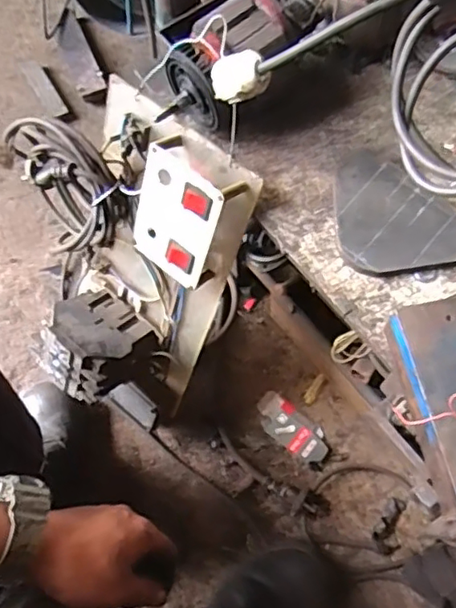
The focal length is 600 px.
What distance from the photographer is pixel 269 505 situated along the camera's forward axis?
2.448 ft

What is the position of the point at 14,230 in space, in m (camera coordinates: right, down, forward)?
(-0.308, -0.107, 0.894)

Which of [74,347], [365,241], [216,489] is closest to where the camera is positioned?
[365,241]

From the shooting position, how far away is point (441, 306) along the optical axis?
468 millimetres

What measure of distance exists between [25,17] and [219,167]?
2.236 ft

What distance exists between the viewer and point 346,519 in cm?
73.6

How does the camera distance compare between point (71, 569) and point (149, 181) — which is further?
point (149, 181)

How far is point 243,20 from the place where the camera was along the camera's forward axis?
0.54m

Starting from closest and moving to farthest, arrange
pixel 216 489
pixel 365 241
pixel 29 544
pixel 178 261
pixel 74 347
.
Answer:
pixel 29 544 → pixel 365 241 → pixel 178 261 → pixel 74 347 → pixel 216 489

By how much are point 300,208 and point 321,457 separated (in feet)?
1.15

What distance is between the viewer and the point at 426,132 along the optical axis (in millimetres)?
586

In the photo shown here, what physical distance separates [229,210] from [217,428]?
1.109 feet

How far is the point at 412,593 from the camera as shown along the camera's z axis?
27.63 inches

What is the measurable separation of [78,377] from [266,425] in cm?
25.2

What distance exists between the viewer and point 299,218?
553mm

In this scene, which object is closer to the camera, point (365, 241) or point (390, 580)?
point (365, 241)

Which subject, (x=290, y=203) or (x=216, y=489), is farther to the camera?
(x=216, y=489)

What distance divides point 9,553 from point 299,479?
430 millimetres

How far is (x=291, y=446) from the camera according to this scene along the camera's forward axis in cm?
76.2

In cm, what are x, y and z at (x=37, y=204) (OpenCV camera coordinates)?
(-28.0, -14.7, 90.8)

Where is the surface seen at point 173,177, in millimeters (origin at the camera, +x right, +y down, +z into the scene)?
(-50, -116, 559)

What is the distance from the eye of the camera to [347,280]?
0.53 meters

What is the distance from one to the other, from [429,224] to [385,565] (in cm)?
43.0
